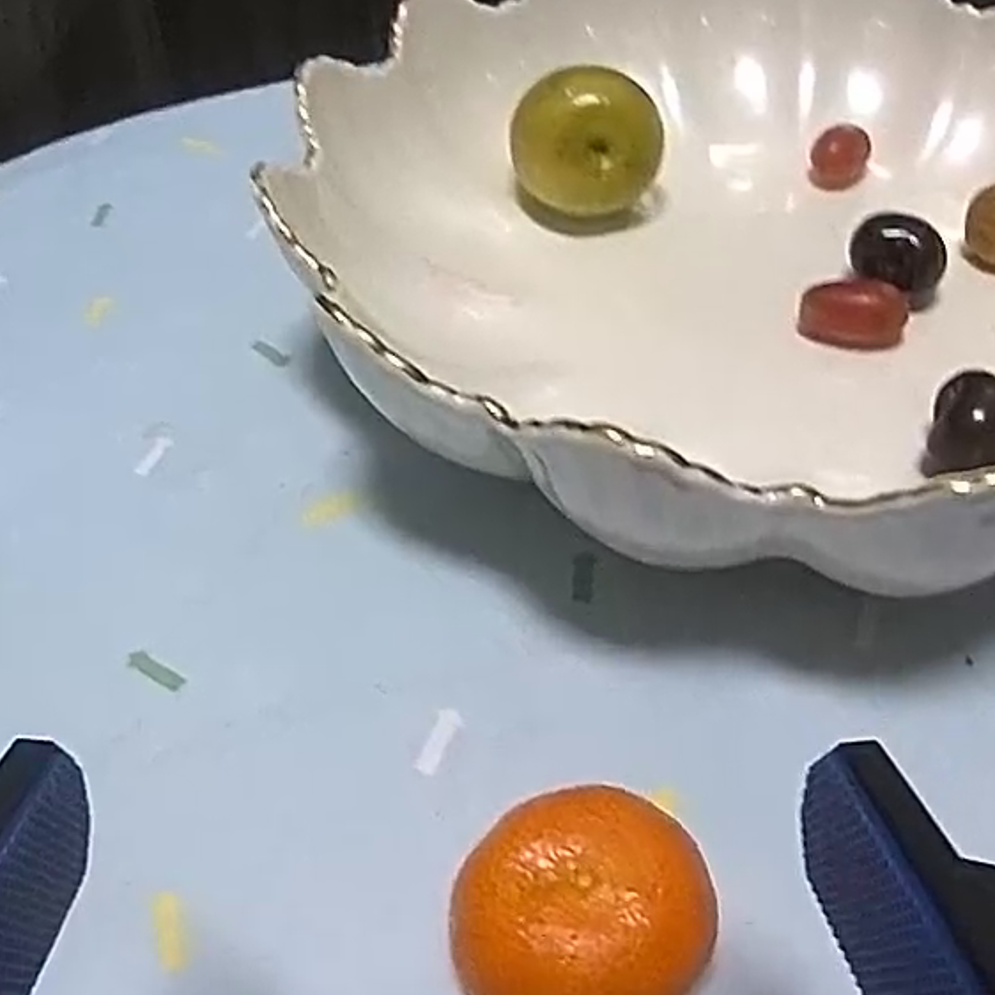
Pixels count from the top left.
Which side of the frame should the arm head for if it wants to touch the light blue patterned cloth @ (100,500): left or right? left
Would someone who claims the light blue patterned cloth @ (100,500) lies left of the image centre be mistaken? no
